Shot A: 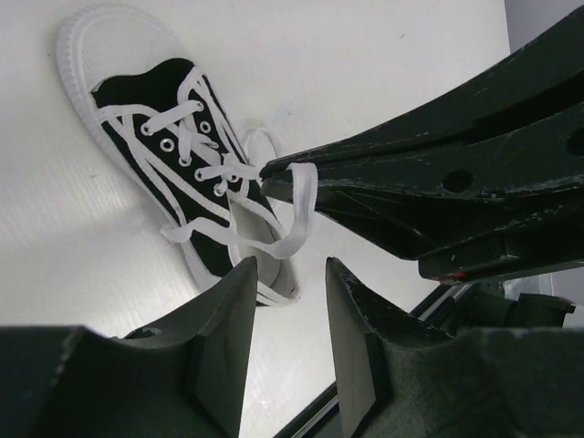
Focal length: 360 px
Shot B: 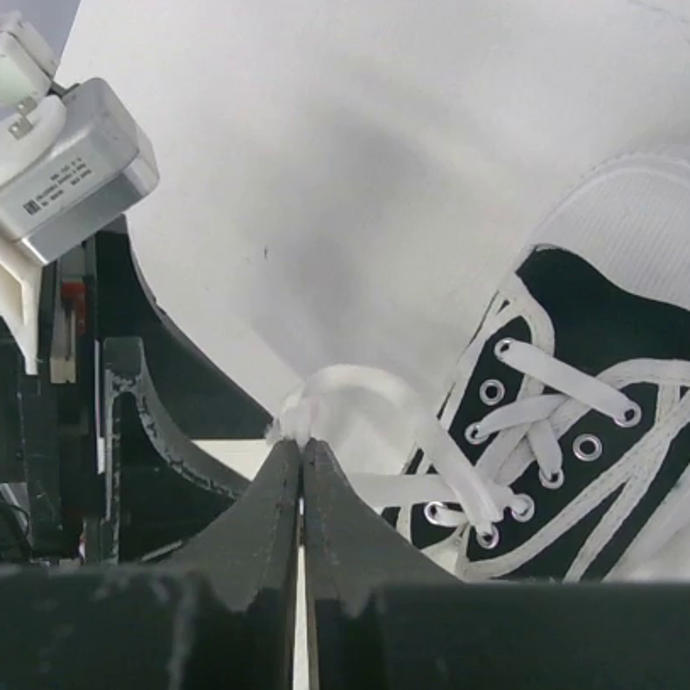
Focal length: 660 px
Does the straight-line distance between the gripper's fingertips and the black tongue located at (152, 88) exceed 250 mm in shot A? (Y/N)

N

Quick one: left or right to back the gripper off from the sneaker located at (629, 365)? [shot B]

left

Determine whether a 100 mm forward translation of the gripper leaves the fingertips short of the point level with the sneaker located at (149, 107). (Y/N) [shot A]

Y

